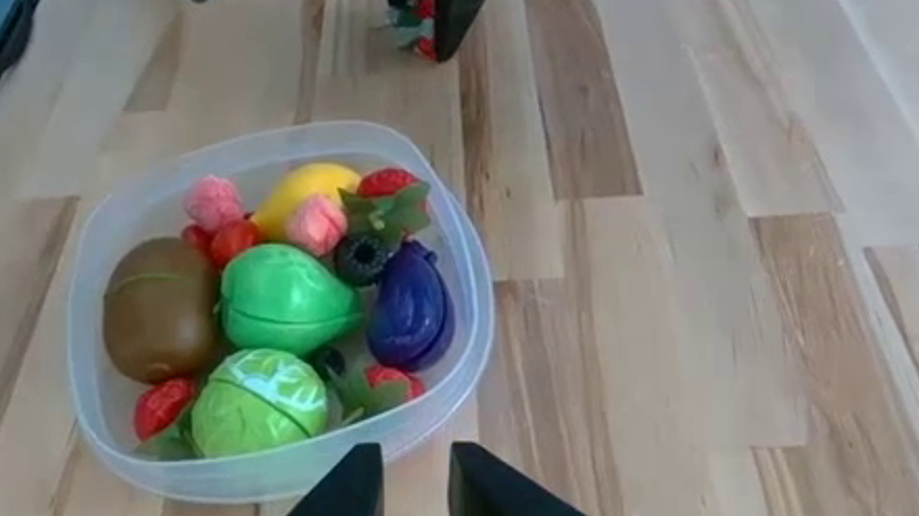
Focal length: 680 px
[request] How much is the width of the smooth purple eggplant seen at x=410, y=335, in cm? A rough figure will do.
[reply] Best guess: 3 cm.
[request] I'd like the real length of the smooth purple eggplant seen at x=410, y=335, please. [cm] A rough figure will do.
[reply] close to 5 cm
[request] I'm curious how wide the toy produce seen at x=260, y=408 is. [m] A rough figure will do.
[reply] I'd put it at 0.05 m.
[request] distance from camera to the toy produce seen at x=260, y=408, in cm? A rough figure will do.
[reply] About 25 cm from the camera.
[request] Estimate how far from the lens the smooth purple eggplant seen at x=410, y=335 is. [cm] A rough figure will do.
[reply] Roughly 28 cm.
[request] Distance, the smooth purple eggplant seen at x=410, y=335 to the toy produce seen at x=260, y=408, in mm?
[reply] roughly 68 mm
